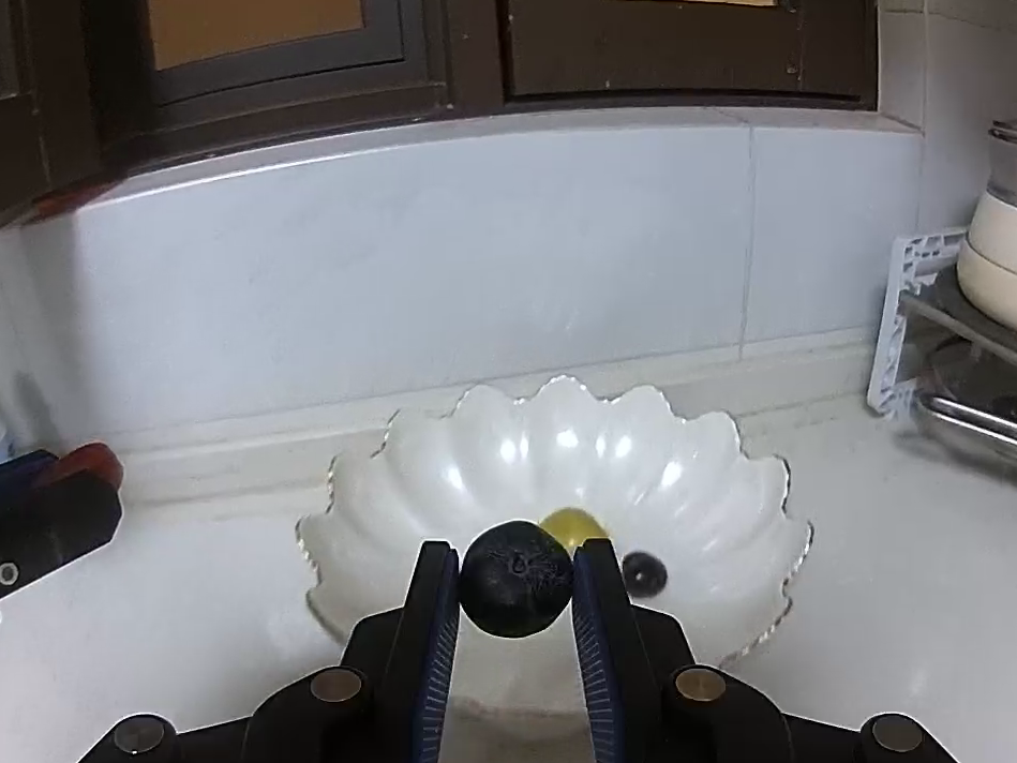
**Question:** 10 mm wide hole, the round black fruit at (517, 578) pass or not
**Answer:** no

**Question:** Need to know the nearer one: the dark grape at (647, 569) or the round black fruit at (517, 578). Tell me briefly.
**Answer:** The closer one is the round black fruit.

